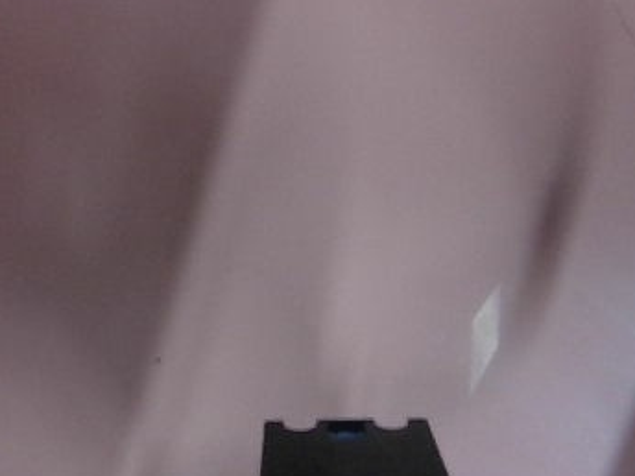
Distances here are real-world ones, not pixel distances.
how far the spot at pixel (401, 297) from the spot at pixel (493, 109)
Reply in plain English.
Answer: As the crow flies, the spot at pixel (401, 297) to the spot at pixel (493, 109) is 4.2cm.
How far do you reckon the spot at pixel (28, 299) is from the spot at pixel (59, 320)? Reply in plain English.
Answer: Taking depth into account, the spot at pixel (28, 299) and the spot at pixel (59, 320) are 0.8cm apart.
How far does the spot at pixel (493, 109) lie from the point of view of this shot? Reply in plain English.
Answer: The depth of the spot at pixel (493, 109) is 17.2cm.
The spot at pixel (205, 43) to the spot at pixel (28, 141), how far? Reply in plain English.
Answer: The vector from the spot at pixel (205, 43) to the spot at pixel (28, 141) has a length of 4.0cm.
The spot at pixel (401, 297): less than 10cm from camera? Reply YES or NO.
Answer: NO.
Judge whether the spot at pixel (628, 172) lies more than 9.4cm away from the camera. Reply YES or NO.
Answer: YES.
How far is the spot at pixel (205, 43) from me, looking through this camera? Reply in plain English.
Answer: The camera is separated from the spot at pixel (205, 43) by 16.7cm.
